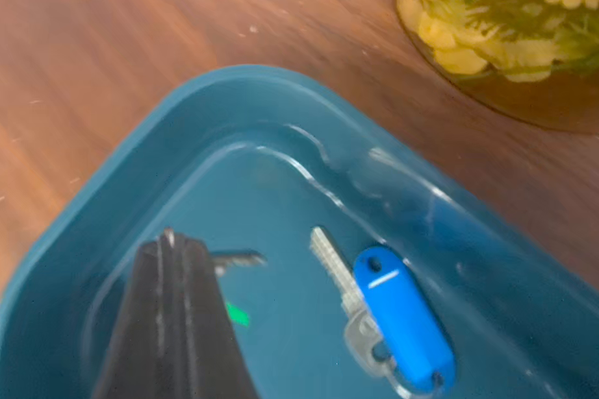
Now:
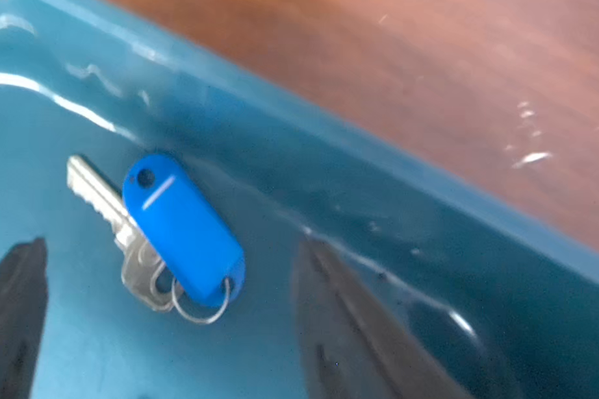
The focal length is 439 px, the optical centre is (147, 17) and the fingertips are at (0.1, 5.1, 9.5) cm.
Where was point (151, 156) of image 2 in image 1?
[380, 249]
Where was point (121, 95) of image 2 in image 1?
[364, 193]
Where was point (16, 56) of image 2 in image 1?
[286, 139]
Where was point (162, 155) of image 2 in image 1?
[389, 251]
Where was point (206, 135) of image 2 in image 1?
[432, 247]
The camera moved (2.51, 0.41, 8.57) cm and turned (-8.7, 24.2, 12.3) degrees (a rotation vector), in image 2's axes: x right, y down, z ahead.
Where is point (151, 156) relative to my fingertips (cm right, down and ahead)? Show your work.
In image 1: (380, 249)
Lens distortion: small, but non-square pixels can throw off triangulation
Depth by eye ≈ 15.0 cm
Right of the camera ≈ 0.1 cm
Down from the camera ≈ 4.4 cm
Offset = (right, down, depth) - fingertips = (0.1, 4.4, 15.0) - (0.1, 5.1, 9.5) = (0.0, -0.7, 5.5) cm
Is that point where the fingertips would close? no
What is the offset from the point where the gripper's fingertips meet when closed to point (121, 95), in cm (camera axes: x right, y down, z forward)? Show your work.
In image 1: (364, 193)
Lens distortion: small
Without the rotation = (364, 193) rotated by (8.7, -24.2, -12.3) degrees = (180, 80)
Disparity in x = 180 - 121 = 59 px
Pixels from centre = 180 - 147 = 33 px
Depth = (focal length × move right - pixels from centre × move ahead) / disparity = (439 × 2.51 - 33 × 8.57) / 59 = (1101.89 - 282.81) / 59 = 819.08 / 59 = 13.9 cm
Right of the camera ≈ -0.8 cm
Down from the camera ≈ 2.3 cm
Offset = (right, down, depth) - fingertips = (-0.8, 2.3, 13.9) - (0.1, 5.1, 9.5) = (-0.9, -2.8, 4.4) cm
Is that point where the fingertips would close? no
